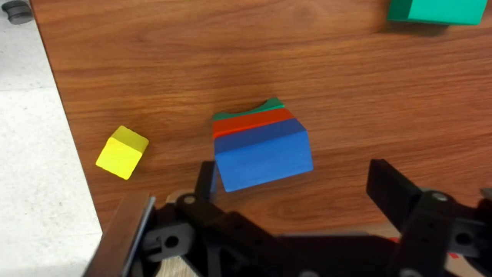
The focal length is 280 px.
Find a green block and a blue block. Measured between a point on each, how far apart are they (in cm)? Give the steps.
Green block: at (438, 12), depth ≈ 22.0 cm
Blue block: at (263, 153), depth ≈ 19.2 cm
Gap in the image plane ≈ 17.5 cm
Depth gap = 22.0 − 19.2 = 2.8 cm
Straight-line distance = √(gap in the image plane² + depth gap²) = √(17.5² + 2.8²) = 17.7 cm
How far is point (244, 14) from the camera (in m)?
0.24
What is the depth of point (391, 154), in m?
0.30
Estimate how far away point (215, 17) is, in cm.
23.8
